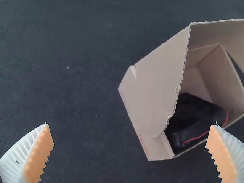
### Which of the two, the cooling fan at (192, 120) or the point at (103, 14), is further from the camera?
the point at (103, 14)

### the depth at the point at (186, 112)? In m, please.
0.290 m

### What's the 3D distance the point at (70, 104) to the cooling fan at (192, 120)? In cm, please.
18.5 cm

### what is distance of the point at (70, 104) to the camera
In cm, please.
32.1 cm

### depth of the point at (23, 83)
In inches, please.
12.2 in

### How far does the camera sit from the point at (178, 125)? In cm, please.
26.8 cm

